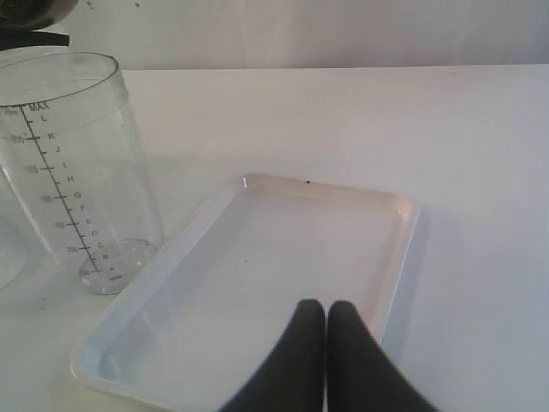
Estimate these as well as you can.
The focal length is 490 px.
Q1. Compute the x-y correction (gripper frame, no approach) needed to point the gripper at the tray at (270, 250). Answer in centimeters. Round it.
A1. 3cm left and 8cm down

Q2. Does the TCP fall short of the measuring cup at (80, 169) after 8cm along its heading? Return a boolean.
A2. True

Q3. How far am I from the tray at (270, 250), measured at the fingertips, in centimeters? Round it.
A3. Roughly 25cm

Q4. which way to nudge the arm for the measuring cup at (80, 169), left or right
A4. Left

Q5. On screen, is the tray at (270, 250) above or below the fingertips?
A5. Above

